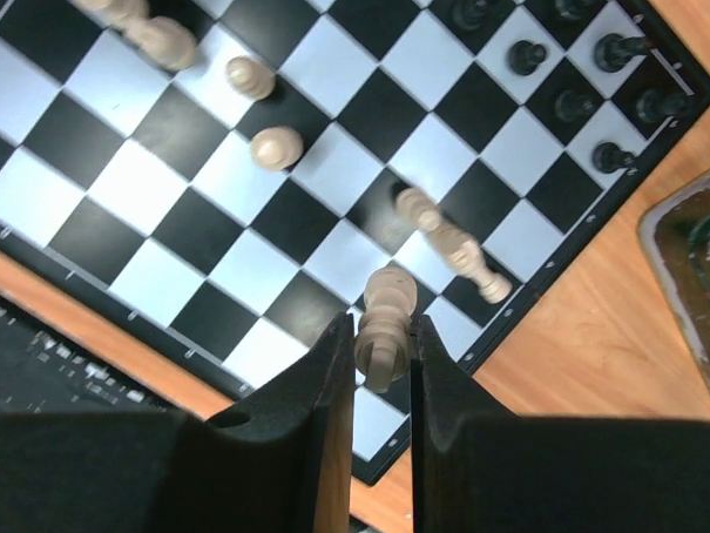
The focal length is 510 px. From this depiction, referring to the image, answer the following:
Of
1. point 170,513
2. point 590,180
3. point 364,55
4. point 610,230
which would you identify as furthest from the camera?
point 610,230

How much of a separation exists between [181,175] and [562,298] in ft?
0.69

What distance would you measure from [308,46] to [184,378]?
0.18m

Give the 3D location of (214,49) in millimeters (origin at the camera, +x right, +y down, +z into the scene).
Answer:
(-60, -93, 221)

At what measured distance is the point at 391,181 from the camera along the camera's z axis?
23.9 cm

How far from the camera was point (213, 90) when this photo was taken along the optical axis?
22.5 centimetres

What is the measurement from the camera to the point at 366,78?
0.23 meters

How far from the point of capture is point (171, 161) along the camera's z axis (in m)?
0.23

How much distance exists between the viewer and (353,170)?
9.34 inches

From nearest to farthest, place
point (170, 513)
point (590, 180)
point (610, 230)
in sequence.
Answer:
point (170, 513) < point (590, 180) < point (610, 230)

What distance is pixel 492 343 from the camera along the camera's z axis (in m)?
0.26

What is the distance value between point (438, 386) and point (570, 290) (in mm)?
218

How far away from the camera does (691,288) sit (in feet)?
0.80

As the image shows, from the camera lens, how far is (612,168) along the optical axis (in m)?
0.23

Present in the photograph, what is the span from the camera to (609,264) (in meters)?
0.27

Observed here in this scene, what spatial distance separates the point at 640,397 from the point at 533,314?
0.313 ft

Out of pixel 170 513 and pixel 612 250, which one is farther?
pixel 612 250

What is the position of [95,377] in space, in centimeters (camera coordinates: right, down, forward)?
(-13.3, 5.7, 27.5)

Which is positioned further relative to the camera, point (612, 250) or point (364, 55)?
point (612, 250)

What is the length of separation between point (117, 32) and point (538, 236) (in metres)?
0.21

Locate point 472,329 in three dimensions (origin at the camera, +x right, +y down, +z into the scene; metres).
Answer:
(0.062, 0.033, 0.262)
